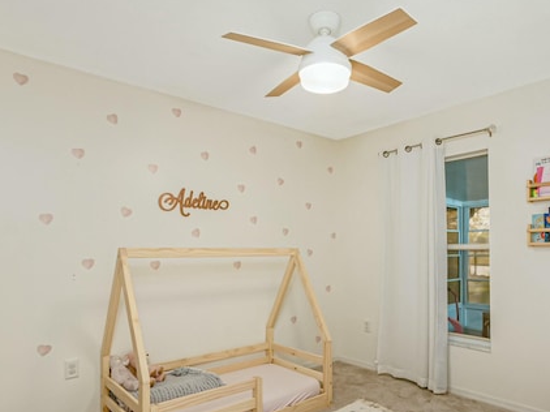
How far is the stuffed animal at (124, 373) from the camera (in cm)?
250.3
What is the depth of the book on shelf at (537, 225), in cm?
273.4
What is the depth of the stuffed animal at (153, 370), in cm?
260.8
